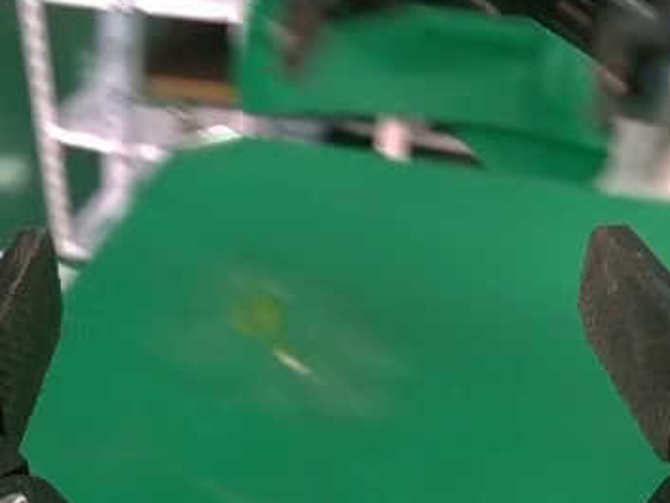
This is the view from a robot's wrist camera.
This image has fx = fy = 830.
Operator: what depth is point column 243, row 33 at
Robot: About 142.1 centimeters from the camera.
Operator: How far does point column 179, row 175 lie from the point of view of this shot?
Robot: About 76.6 centimeters from the camera.
Operator: What's farther from the viewpoint: point column 171, row 158 or point column 4, row 196?
Robot: Point column 4, row 196, by depth.
